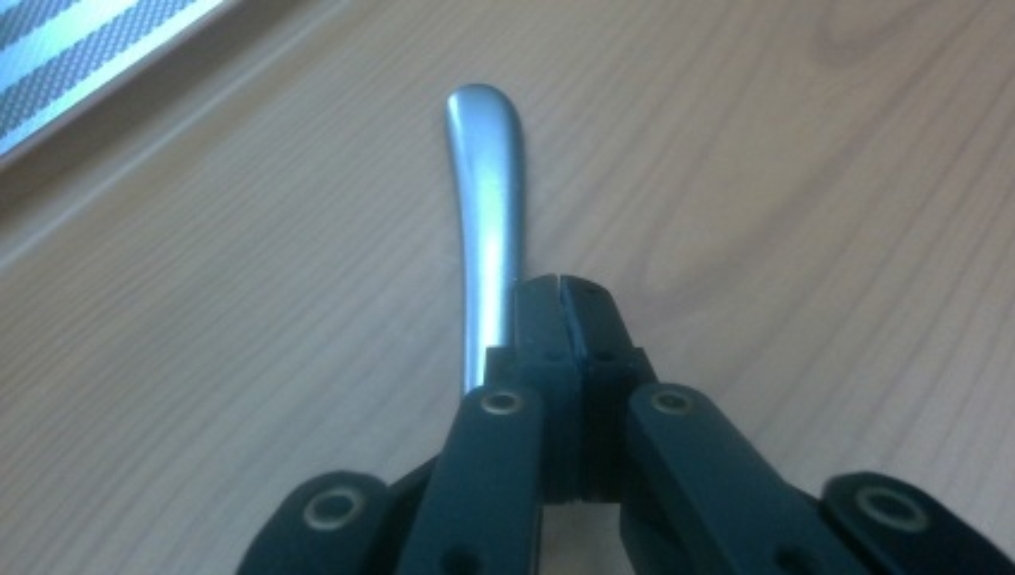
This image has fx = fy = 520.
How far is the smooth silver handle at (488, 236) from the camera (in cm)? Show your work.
True span ≈ 1.4 cm
Opposite edges: (464, 238), (523, 234)
Span in the image = √((523 - 464)² + (238 - 234)²) = 59 px
Depth = focal length · true span / span in the image = 520 · 1.4 / 59 = 12.3 cm
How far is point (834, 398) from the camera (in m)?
0.116
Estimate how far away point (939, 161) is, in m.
0.139
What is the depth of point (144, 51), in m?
0.136
